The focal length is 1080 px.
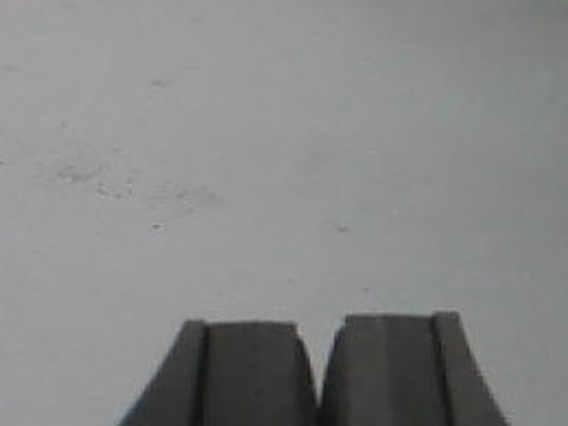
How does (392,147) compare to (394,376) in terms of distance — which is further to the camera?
(392,147)

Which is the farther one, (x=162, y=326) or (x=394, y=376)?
(x=162, y=326)

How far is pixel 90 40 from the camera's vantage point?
2687mm

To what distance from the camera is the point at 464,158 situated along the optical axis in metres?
2.220

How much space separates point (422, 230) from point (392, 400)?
184.8 centimetres

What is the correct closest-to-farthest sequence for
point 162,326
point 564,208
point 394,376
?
point 394,376
point 162,326
point 564,208

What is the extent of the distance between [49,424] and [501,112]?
136.5cm

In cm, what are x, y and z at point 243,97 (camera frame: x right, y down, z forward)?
(-9.1, -26.2, 243.3)

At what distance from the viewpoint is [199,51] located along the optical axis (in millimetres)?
2666

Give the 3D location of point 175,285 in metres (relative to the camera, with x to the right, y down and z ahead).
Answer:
(-0.174, 0.116, 1.763)

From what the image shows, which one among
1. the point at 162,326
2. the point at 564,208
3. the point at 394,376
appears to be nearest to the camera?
the point at 394,376

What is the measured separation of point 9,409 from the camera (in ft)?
4.851

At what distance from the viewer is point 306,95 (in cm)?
246.5

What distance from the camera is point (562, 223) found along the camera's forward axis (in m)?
2.007

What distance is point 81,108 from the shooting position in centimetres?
233.7

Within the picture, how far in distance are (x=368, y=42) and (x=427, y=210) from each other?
2.932 feet

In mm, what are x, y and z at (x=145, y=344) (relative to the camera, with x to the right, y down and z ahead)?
(-204, 193, 1622)

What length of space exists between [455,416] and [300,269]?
1.695 metres

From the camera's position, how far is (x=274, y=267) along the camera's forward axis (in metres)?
1.818

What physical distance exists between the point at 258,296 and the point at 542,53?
4.542ft

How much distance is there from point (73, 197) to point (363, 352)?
6.240ft

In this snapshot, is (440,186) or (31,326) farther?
(440,186)

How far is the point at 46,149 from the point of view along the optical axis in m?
2.158
